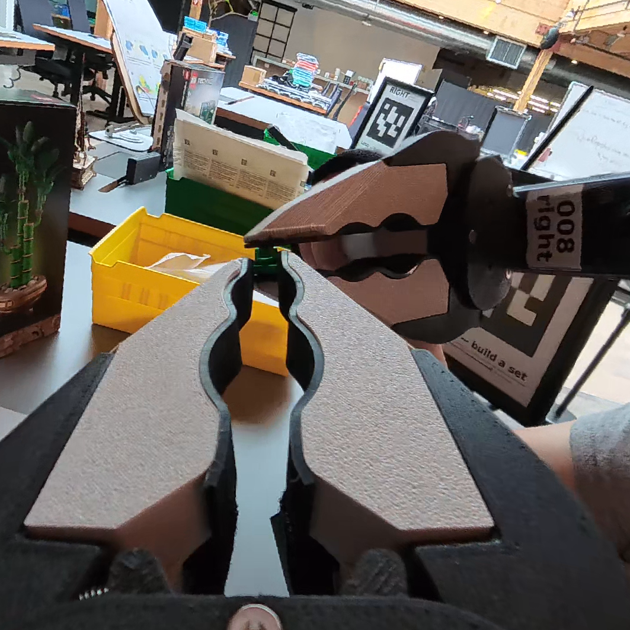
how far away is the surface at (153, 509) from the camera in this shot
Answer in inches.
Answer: 2.6 inches
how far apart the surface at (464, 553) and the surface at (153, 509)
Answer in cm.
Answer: 4.2 centimeters
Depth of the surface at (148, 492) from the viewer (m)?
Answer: 0.067 meters
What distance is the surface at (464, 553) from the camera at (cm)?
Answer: 6.5 centimeters
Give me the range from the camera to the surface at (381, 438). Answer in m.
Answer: 0.079 meters
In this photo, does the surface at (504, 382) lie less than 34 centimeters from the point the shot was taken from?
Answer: No
